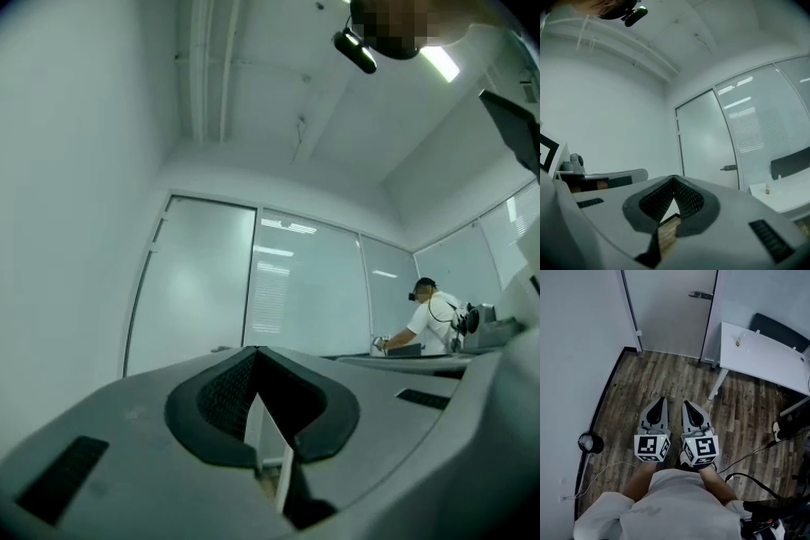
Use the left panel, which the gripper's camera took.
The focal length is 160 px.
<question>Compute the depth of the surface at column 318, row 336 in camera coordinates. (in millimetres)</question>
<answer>1341 mm</answer>
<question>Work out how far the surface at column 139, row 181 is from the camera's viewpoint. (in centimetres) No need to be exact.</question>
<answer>110 cm</answer>
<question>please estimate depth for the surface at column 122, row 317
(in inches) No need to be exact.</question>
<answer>36 in</answer>
